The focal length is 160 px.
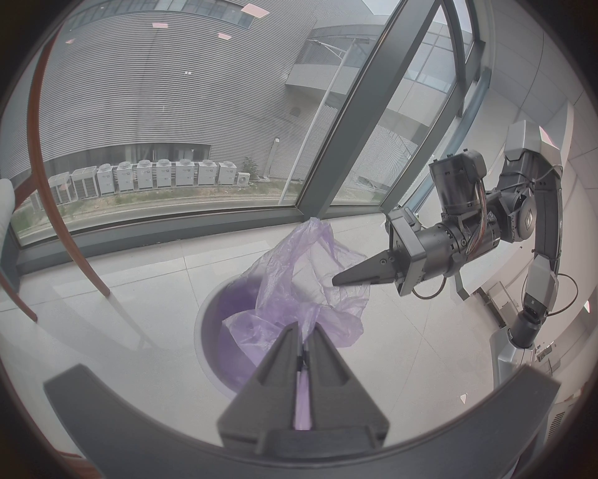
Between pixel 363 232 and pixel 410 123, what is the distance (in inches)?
39.69

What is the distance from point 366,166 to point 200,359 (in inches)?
51.05

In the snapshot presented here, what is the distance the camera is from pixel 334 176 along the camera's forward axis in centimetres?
70.9

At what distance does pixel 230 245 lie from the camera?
0.597 metres

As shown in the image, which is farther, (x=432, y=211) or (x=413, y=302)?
(x=432, y=211)

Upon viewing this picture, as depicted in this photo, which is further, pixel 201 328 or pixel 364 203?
pixel 364 203

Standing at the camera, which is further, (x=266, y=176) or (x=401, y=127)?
(x=401, y=127)

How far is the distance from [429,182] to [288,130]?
226.6 cm

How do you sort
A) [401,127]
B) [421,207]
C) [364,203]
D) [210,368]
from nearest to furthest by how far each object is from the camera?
[210,368]
[401,127]
[364,203]
[421,207]

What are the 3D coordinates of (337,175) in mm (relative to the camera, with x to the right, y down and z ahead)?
(177, -295, 694)

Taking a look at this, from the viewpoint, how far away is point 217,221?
58.1cm

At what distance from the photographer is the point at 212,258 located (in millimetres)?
521

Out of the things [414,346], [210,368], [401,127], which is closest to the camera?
[210,368]

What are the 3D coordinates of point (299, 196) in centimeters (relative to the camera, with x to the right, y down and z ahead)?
(0.2, -23.7, 87.0)

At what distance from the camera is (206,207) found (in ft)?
1.951

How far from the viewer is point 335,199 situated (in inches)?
44.85

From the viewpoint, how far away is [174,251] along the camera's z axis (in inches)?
18.28

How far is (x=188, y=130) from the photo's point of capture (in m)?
0.373

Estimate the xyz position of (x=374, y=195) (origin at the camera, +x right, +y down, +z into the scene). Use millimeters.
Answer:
(756, -440, 1493)

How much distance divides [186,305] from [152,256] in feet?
0.693

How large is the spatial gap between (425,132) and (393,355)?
194.9 cm

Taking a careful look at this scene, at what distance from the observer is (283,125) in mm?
542

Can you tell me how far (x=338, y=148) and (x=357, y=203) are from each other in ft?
2.731
